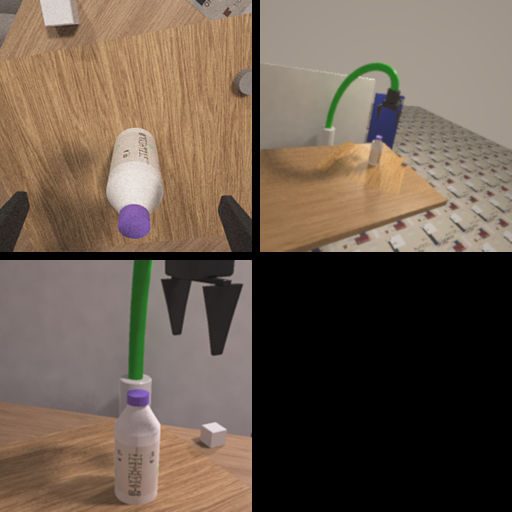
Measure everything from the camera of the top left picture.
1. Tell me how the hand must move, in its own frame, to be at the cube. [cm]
left: 7.2 cm / up: 8.7 cm / forward: 18.9 cm
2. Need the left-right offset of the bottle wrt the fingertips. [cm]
right: 0.9 cm
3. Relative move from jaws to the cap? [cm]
right: 15.2 cm / up: 1.0 cm / forward: 19.1 cm
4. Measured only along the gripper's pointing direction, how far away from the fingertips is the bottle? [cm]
8.9 cm
